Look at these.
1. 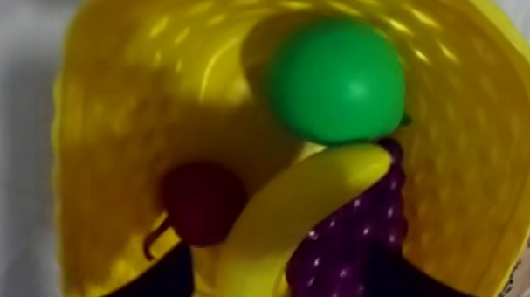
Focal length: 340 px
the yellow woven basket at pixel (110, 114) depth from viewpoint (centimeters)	14.4
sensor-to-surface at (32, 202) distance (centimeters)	23.9
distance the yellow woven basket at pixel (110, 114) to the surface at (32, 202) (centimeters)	17.2
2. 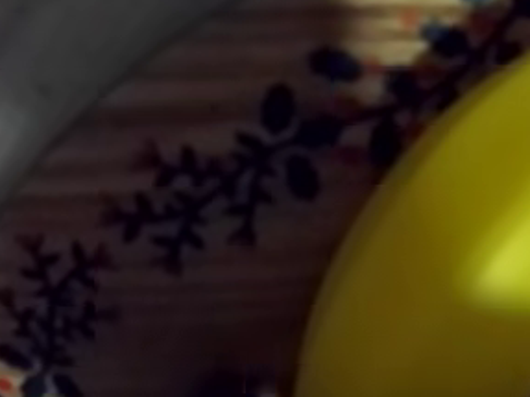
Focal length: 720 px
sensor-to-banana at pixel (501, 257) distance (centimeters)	7.3
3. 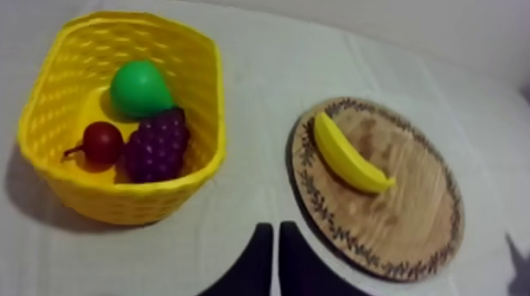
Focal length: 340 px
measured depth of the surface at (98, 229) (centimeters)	32.0
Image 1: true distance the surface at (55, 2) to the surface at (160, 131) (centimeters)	13.6
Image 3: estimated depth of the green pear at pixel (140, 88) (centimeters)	36.5
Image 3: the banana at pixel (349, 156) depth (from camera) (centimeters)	41.5
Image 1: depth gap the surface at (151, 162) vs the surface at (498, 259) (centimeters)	5.3
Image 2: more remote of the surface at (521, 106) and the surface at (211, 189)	surface at (211, 189)
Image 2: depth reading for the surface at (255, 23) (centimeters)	9.9
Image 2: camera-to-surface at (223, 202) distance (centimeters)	11.4
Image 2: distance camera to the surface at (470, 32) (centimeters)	9.9
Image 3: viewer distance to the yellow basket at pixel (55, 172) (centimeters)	23.3
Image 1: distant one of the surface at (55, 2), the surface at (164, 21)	surface at (55, 2)
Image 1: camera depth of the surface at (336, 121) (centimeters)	14.7
